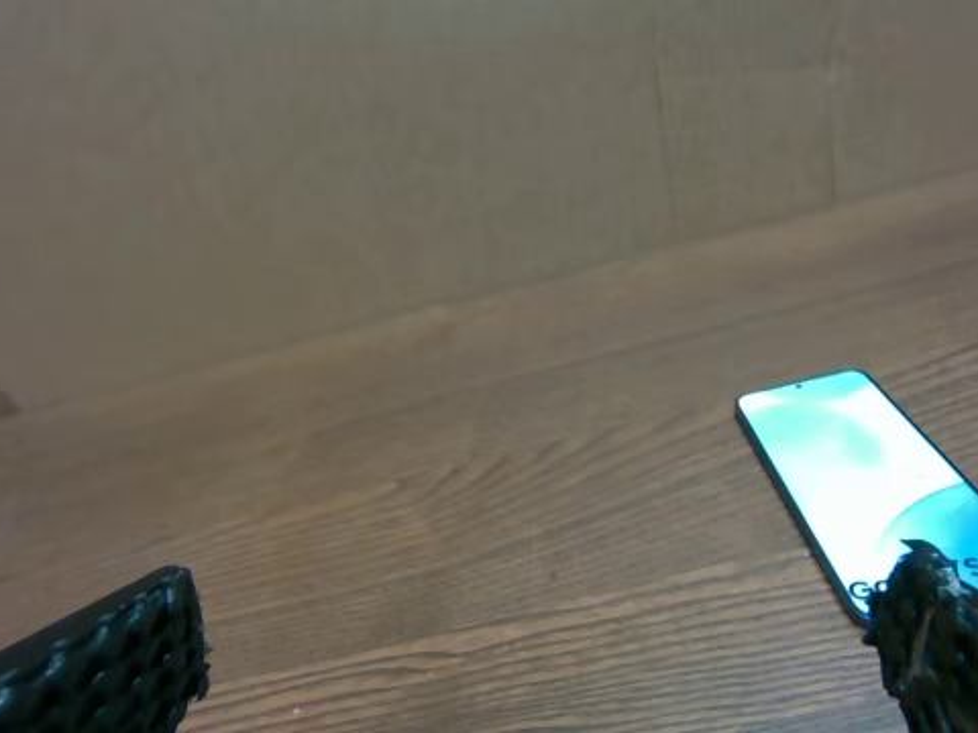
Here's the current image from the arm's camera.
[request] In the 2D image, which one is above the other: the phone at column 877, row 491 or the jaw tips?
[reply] the phone at column 877, row 491
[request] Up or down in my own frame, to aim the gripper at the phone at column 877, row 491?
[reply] down
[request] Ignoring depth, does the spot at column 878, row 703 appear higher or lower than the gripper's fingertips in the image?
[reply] lower
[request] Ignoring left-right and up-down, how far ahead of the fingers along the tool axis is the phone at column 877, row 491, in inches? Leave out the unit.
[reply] 6.8
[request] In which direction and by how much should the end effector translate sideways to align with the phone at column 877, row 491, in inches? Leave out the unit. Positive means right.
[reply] 6.3
